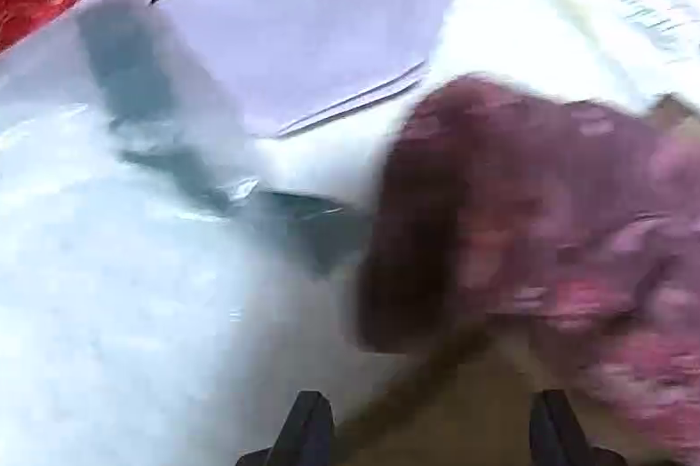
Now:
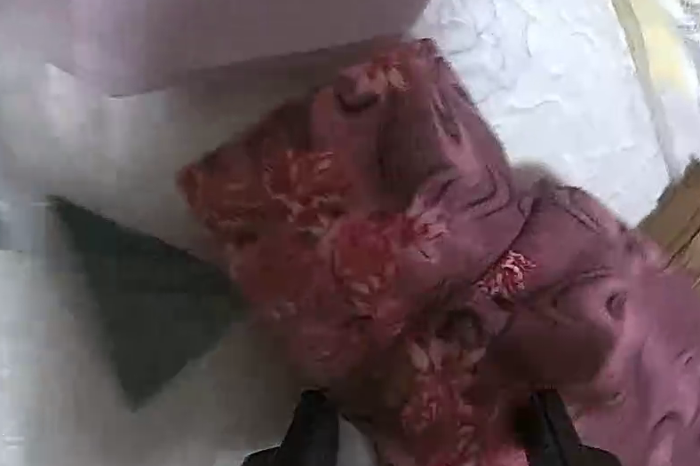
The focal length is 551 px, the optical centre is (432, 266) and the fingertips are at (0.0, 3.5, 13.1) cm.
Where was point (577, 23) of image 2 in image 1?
[545, 40]
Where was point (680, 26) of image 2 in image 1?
[626, 16]
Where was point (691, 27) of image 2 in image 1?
[636, 14]
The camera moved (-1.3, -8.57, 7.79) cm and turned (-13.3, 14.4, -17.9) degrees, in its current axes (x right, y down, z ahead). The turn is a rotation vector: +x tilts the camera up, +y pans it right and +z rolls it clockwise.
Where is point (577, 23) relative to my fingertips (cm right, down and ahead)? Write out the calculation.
Match in image 1: (545, 40)
Lens distortion: noticeable, but triangulation still works here
Corrected for the turn = (545, 40) rotated by (13.3, -14.4, 17.9) degrees = (502, -84)
Disparity in y = -84 - 23 = -107 px
Pixels from centre = -84 - 266 = -350 px
Depth = (focal length * move down - pixels from centre * move ahead) / disparity = (551 * (-8.57) - (-350) * 7.79) / (-107) = (-4722.07 - (-2726.5)) / (-107) = -1995.57 / (-107) = 18.7 cm
Right of the camera ≈ 5.4 cm
Down from the camera ≈ -9.1 cm
From the fingertips = (right, down, depth) - fingertips = (5.4, -9.1, 18.7) - (0.0, 3.5, 13.1) = (5.4, -12.6, 5.6) cm
Is that point where the fingertips would close? no
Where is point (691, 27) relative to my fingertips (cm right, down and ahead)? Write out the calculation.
Match in image 1: (636, 14)
Lens distortion: noticeable, but triangulation still works here
Corrected for the turn = (636, 14) rotated by (13.3, -14.4, 17.9) degrees = (596, -69)
Disparity in y = -69 - 27 = -96 px
Pixels from centre = -69 - 266 = -335 px
Depth = (focal length * move down - pixels from centre * move ahead) / disparity = (551 * (-8.57) - (-335) * 7.79) / (-96) = (-4722.07 - (-2609.65)) / (-96) = -2112.42 / (-96) = 22.0 cm
Right of the camera ≈ 12.2 cm
Down from the camera ≈ -11.2 cm
From the fingertips = (right, down, depth) - fingertips = (12.2, -11.2, 22.0) - (0.0, 3.5, 13.1) = (12.2, -14.7, 8.9) cm
Is that point where the fingertips would close? no
